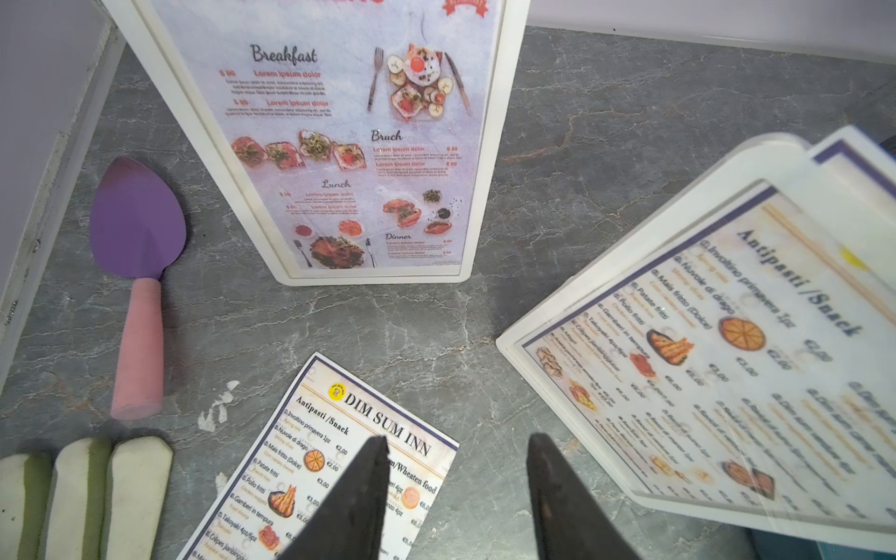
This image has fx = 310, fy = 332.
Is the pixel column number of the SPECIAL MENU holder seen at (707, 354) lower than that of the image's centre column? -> No
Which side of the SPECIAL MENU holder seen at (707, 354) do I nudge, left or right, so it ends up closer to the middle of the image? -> Right
